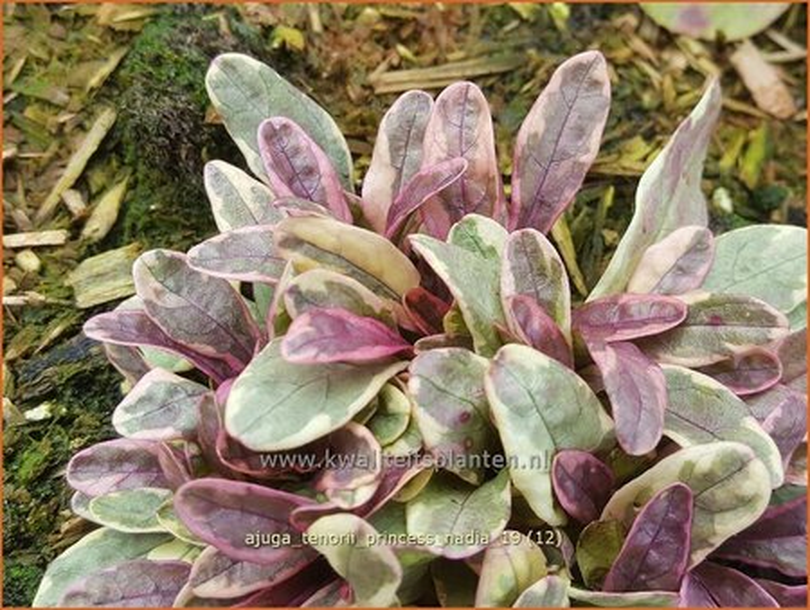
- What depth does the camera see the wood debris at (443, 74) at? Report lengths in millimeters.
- Somewhere near 398 mm.
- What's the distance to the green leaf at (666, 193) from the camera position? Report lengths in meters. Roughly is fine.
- Looks like 0.33 m.
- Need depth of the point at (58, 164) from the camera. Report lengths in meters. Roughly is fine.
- Looks like 0.38 m.
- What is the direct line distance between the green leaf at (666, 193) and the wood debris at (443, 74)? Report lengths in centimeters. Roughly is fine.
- approx 9 cm
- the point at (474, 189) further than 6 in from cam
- yes
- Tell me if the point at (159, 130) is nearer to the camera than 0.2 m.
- no
